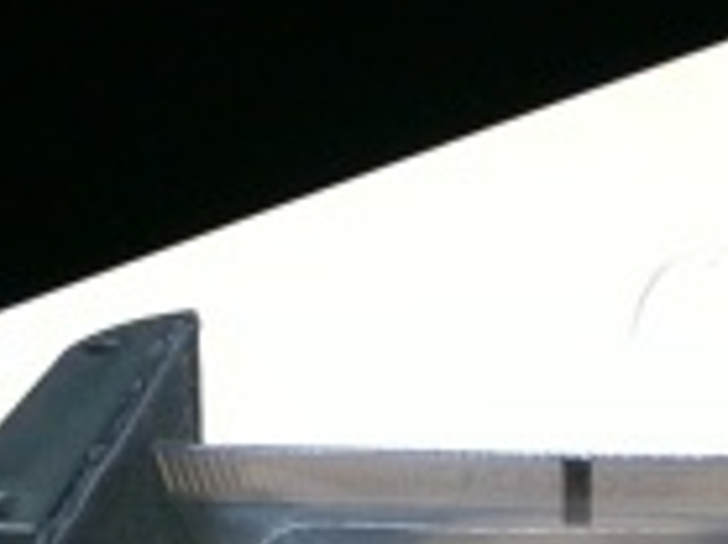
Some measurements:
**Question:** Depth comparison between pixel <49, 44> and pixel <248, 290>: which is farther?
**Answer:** pixel <49, 44>

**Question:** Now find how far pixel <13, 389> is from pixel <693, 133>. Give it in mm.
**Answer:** 279 mm

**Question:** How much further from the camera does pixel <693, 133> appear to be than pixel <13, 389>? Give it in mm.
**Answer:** 67 mm

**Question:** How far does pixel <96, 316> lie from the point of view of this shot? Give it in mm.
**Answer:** 416 mm

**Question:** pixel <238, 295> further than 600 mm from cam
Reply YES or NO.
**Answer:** NO

